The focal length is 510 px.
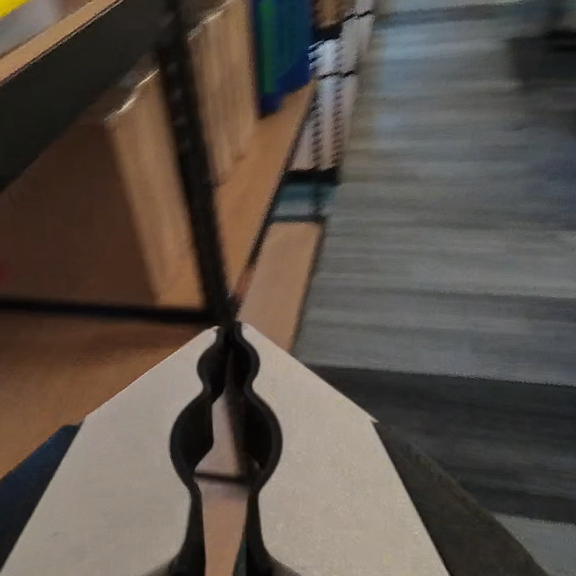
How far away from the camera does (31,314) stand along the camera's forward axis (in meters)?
0.959

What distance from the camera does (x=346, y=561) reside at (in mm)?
66

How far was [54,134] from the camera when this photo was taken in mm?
400

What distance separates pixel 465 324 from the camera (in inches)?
70.75

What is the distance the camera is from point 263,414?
97 mm

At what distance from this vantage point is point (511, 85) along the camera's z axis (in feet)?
11.111

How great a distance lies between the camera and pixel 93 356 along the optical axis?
2.810 ft

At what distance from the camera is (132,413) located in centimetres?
9.3
